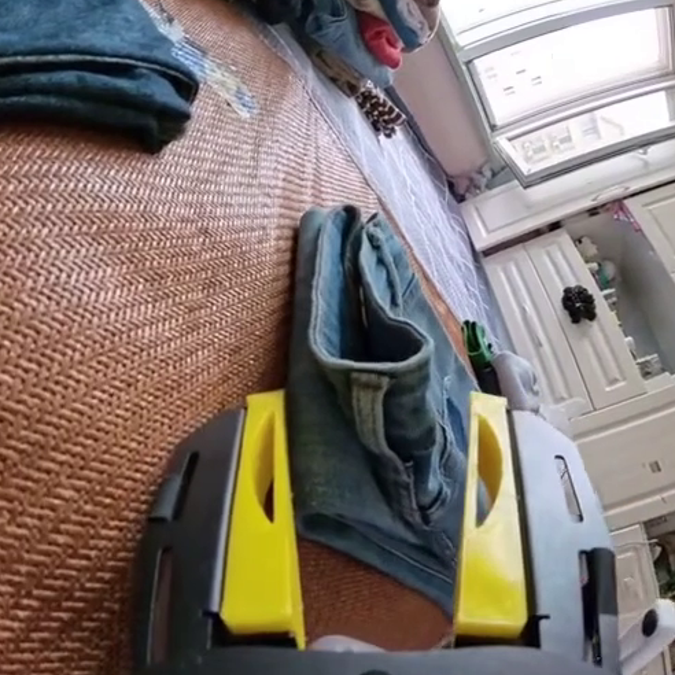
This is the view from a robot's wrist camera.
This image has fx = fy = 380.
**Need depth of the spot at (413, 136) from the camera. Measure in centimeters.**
258

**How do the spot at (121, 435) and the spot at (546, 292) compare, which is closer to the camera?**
spot at (121, 435)

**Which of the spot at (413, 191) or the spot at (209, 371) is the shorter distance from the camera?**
spot at (209, 371)

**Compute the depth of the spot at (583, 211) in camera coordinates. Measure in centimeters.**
230

